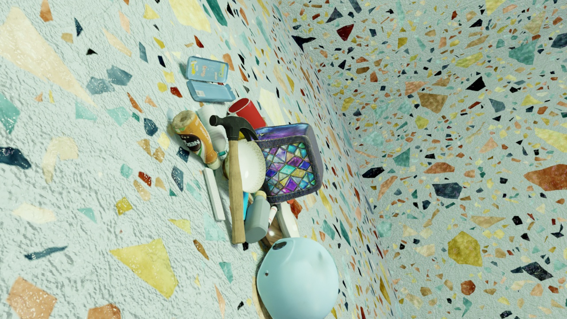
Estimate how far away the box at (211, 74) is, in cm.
116.1
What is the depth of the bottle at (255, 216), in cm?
107.6
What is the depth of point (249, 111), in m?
1.241
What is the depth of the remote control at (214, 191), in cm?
96.5
